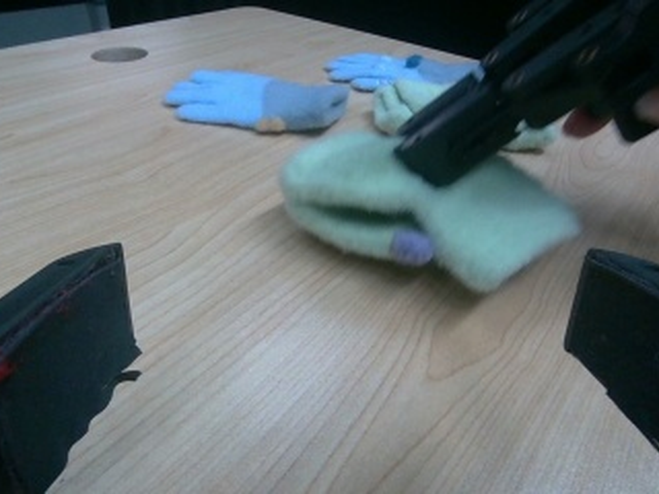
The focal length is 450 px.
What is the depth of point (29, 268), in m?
0.18
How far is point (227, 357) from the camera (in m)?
0.15
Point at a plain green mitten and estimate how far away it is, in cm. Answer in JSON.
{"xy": [478, 225], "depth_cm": 16.7}
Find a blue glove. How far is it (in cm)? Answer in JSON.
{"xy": [244, 99], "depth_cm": 31.1}
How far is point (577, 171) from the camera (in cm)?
27.4
